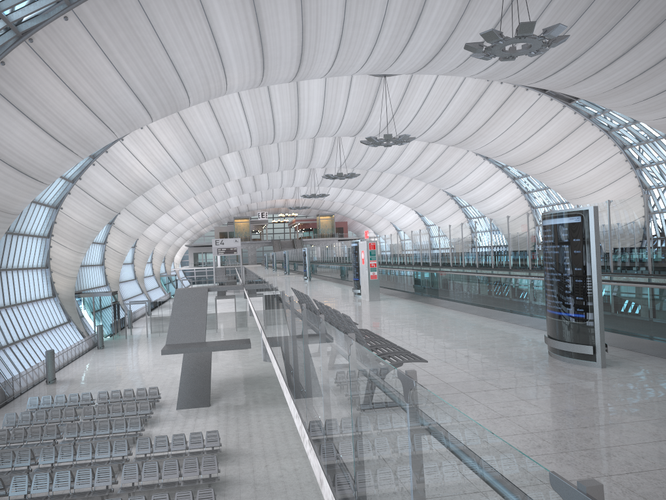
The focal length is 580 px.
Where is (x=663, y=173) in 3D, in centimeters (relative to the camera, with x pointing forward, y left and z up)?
(4616, -2647, 612)

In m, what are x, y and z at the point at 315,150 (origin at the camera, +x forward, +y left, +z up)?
(63.28, 1.96, 10.95)

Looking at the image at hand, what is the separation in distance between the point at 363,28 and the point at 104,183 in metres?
24.3

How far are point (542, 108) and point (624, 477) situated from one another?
46.4 m

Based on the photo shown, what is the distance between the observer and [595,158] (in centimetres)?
4887

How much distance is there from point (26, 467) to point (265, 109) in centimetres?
3048

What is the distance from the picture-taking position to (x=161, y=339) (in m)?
48.1

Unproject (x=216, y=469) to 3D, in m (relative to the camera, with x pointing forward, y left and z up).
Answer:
(16.27, 3.28, -6.19)

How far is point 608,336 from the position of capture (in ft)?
26.6

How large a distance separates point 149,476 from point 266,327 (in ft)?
29.7

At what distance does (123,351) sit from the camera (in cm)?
4237

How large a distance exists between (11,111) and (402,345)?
21.9 metres

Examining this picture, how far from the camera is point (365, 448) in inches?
102

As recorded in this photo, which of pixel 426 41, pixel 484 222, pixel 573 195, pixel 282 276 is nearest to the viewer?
pixel 484 222

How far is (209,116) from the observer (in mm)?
42084

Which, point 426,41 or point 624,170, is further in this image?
point 624,170

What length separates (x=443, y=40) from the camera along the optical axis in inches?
1167

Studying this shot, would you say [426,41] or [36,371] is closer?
[426,41]

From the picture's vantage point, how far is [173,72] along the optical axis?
87.2 ft

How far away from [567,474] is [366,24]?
26.7 meters

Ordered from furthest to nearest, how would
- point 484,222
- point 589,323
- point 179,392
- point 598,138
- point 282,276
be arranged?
point 598,138
point 282,276
point 179,392
point 484,222
point 589,323

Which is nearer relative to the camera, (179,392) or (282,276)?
(179,392)

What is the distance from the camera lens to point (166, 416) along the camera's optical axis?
24129mm
